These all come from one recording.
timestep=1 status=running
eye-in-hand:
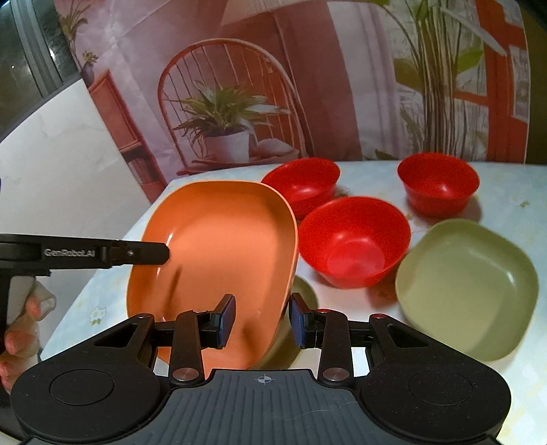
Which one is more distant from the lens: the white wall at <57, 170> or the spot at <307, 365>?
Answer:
the white wall at <57, 170>
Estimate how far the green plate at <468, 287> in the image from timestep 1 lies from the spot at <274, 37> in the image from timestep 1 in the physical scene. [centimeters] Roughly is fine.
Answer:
approx. 53 centimetres
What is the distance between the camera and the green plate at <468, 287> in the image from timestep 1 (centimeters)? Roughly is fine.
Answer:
approx. 20 centimetres
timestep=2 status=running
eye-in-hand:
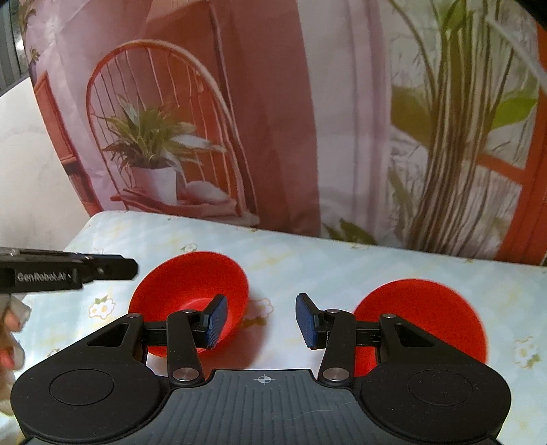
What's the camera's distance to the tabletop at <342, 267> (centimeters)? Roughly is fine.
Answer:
approx. 28 centimetres
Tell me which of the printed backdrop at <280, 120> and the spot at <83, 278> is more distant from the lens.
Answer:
the printed backdrop at <280, 120>
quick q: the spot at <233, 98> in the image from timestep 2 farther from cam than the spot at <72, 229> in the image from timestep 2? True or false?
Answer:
false
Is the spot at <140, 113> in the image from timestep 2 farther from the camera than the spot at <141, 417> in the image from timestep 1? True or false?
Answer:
true
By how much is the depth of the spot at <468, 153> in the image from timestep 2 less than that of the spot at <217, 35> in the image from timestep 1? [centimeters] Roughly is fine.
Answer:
21 centimetres
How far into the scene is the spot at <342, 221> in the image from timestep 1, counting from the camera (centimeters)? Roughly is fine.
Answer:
approx. 30 centimetres
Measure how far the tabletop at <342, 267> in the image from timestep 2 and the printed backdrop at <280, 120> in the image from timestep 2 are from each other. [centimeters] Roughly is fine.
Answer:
approx. 20 centimetres
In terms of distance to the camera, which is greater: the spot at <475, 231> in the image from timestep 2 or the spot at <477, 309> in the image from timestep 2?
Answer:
the spot at <475, 231> in the image from timestep 2
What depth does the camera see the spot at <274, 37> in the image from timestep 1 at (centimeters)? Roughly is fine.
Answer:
approx. 39 centimetres
